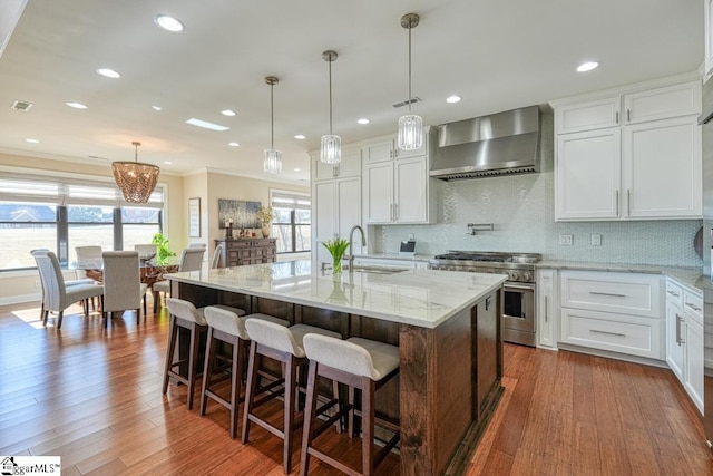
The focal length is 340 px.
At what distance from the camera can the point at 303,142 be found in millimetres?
5141

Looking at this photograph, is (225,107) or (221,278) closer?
(221,278)

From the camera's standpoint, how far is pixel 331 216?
5352 mm

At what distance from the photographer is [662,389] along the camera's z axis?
2609mm

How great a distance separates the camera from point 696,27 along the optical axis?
7.46 feet

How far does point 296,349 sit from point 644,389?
2746 millimetres

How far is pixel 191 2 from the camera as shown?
6.56 ft

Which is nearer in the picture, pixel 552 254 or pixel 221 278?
pixel 221 278

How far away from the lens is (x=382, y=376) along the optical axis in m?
1.54

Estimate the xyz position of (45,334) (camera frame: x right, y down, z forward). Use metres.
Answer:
(-3.69, 1.15, 3.99)

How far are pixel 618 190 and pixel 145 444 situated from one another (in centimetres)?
435

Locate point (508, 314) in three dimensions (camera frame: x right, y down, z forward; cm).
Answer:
(167, 84, 370)

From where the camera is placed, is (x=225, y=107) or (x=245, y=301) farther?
(x=225, y=107)

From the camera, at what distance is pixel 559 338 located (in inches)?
135

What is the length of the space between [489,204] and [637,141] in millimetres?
1552

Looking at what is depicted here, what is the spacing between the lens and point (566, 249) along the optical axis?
3.84m

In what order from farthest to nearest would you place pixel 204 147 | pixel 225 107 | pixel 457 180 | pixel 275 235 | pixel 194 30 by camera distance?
pixel 275 235 > pixel 204 147 > pixel 457 180 > pixel 225 107 > pixel 194 30

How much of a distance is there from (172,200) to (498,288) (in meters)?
7.35

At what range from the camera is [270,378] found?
7.84 feet

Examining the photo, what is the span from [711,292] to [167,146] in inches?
248

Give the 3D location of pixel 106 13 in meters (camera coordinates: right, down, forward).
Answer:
(-1.56, -1.40, 2.10)

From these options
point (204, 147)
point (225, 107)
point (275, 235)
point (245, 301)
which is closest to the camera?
point (245, 301)

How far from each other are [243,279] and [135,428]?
1.12 metres
